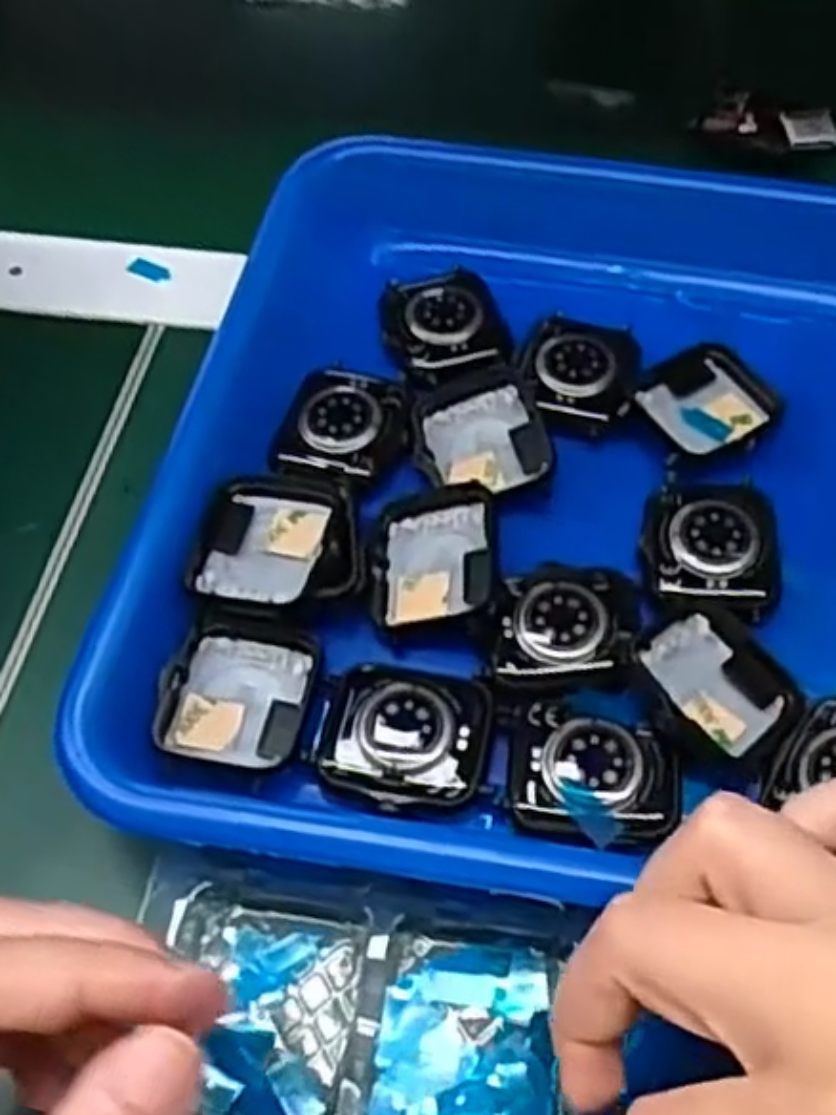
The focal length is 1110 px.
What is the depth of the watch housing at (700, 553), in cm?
30.8
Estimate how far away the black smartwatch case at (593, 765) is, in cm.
27.0
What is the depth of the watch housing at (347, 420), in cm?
32.9
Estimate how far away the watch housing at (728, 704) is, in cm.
28.4
